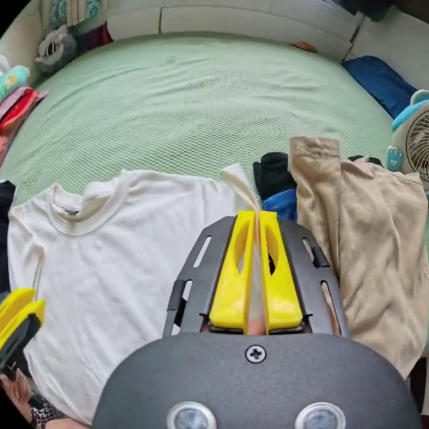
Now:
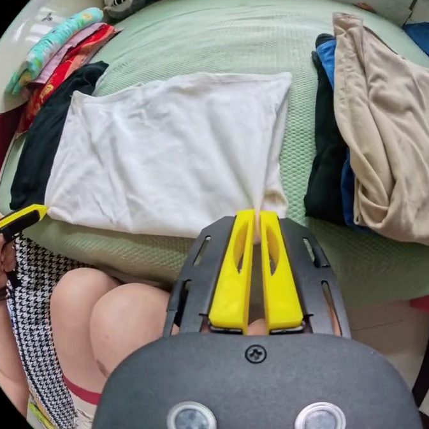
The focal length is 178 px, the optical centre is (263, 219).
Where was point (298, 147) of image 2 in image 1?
hidden
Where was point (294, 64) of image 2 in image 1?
[232, 194]
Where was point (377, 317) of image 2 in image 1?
hidden
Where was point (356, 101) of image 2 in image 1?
hidden
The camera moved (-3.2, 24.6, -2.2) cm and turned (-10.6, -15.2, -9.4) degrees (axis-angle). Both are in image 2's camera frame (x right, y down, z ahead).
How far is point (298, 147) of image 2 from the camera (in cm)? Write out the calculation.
Match in image 1: hidden, so can't triangulate
Estimated depth ≈ 26.6 cm
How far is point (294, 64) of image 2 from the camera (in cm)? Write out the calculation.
Match in image 1: (232, 194)
Lens distortion: too large to triangulate
Estimated depth ≈ 30.6 cm
